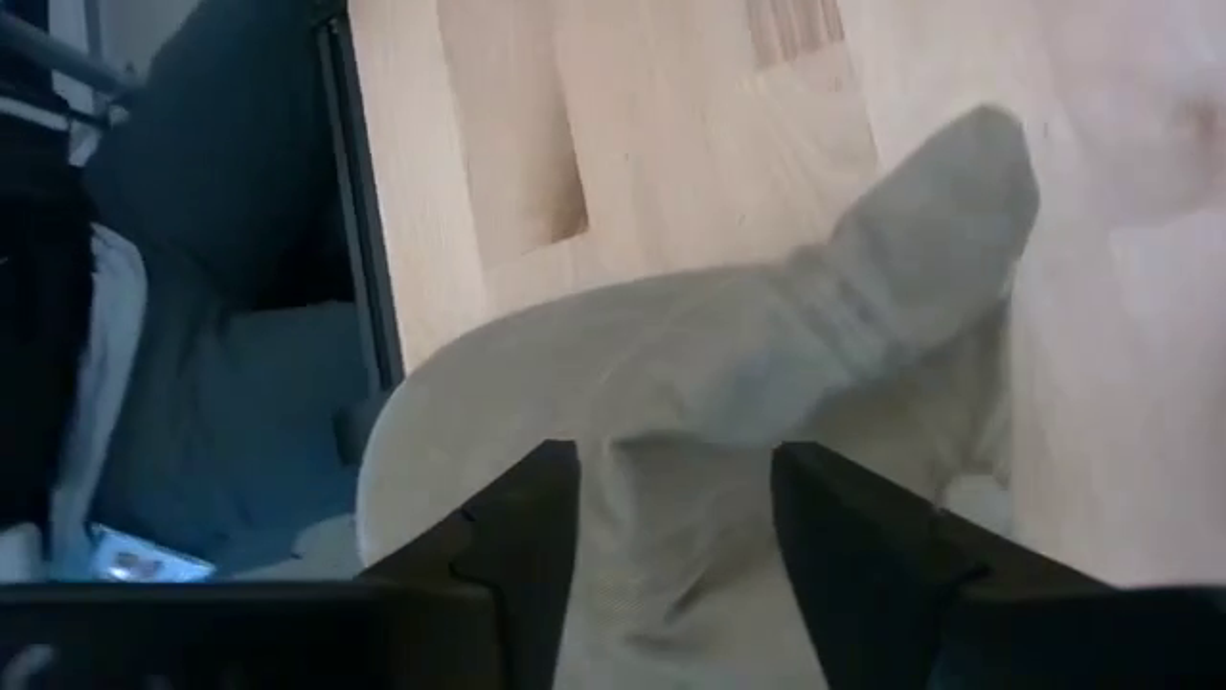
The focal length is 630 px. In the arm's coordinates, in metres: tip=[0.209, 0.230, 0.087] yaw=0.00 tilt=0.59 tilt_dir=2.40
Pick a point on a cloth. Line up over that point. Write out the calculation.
Cloth: pixel (828, 345)
Where the gripper would land: (741, 435)
Gap right in the image ≈ 0.019 m
Gap up in the image ≈ 0.021 m
Image right, in the arm's axes = (cos(yaw), sin(yaw)) = (cos(0.00), sin(0.00)) = (1.000, 0.000)
Image up, in the arm's axes = (-sin(yaw), cos(yaw)) = (0.000, 1.000)
Move = gap right × image right + gap up × image up = 0.019 × (1.000, 0.000) + 0.021 × (0.000, 1.000) = (0.019, 0.021) m
New position = tip + move = (0.209, 0.230) + (0.019, 0.021) = (0.228, 0.251) m
Length of the move = √(0.019² + 0.021²) = 0.028 m
Lined up before the move (within 0.02 m)? 0.028 ≥ 0.02, so no
